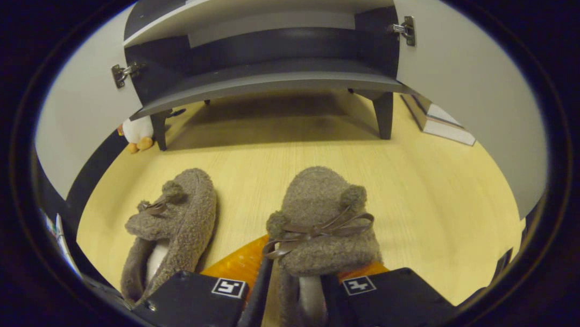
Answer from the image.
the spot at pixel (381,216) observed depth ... 18 cm
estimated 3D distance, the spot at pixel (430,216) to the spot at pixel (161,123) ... 50 cm
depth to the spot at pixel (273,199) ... 21 cm
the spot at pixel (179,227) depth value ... 12 cm
